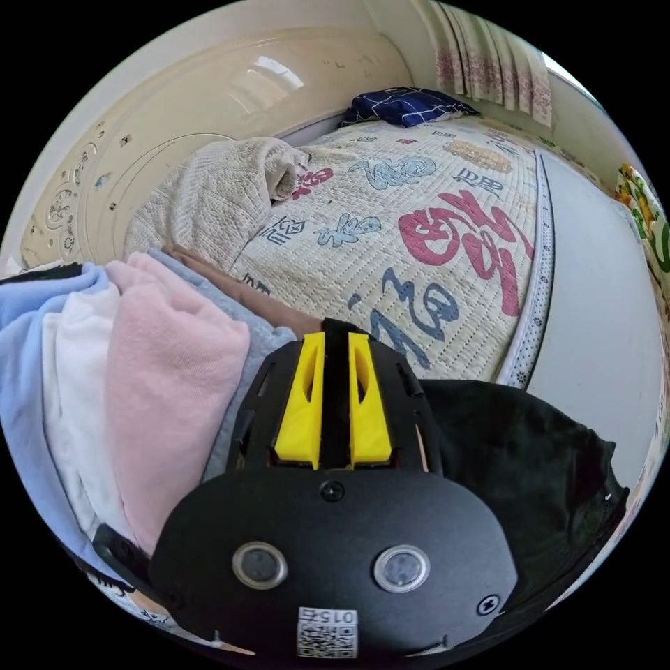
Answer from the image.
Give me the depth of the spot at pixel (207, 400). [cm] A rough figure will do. 11 cm
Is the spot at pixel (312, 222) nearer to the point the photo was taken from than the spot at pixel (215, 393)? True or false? false
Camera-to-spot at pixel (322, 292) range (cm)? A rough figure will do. 25 cm
